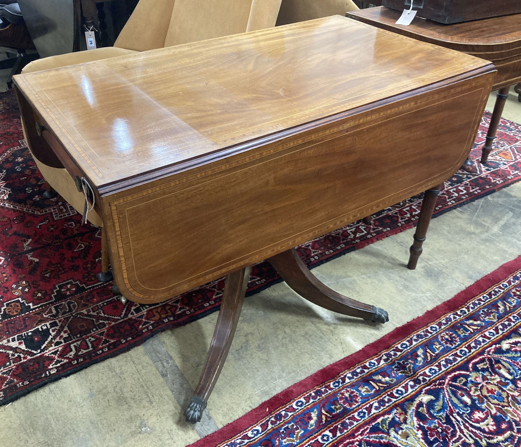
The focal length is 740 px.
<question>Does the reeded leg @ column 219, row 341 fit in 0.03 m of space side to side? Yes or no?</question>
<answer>No.</answer>
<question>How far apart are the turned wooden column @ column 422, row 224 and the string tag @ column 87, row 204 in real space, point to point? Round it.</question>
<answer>~1.2 m.</answer>
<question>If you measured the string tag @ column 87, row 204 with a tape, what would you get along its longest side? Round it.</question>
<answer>~0.1 m.</answer>
